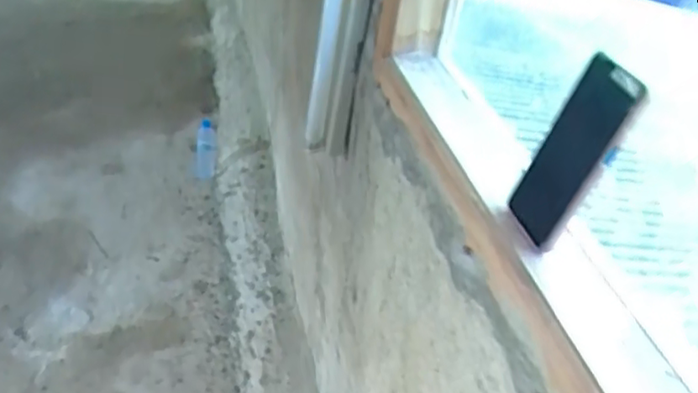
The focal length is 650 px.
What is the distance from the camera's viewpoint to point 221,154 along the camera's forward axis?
2.220m

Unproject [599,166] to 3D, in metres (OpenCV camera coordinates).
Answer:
(0.199, -0.024, 0.515)

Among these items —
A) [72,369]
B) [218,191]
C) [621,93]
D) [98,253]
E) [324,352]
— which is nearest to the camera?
[621,93]

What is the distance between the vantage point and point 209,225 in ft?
6.955

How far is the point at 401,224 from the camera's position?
0.851m

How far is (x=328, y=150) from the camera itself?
1.106 meters

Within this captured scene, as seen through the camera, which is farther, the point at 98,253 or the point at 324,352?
the point at 98,253

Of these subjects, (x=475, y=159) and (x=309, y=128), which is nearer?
(x=475, y=159)

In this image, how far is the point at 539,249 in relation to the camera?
0.559m

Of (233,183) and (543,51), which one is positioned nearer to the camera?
(543,51)

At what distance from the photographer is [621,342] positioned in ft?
1.636

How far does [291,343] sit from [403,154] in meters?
0.960

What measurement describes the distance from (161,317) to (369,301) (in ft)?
3.181

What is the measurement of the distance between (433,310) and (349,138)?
1.275ft

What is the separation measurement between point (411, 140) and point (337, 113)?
27.4 centimetres

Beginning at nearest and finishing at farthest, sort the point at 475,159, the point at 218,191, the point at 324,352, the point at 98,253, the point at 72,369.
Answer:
the point at 475,159 < the point at 324,352 < the point at 72,369 < the point at 98,253 < the point at 218,191

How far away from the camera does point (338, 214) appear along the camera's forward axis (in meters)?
1.226

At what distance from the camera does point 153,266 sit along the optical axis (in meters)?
1.941

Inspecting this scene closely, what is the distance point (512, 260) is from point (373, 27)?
45.8cm

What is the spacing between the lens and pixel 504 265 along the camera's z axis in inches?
22.29

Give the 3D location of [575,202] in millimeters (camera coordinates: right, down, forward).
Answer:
(186, 5, 532)

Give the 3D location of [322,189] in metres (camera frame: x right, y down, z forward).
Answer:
(-0.056, -0.015, 1.395)

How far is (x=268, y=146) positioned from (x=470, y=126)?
141.7 centimetres
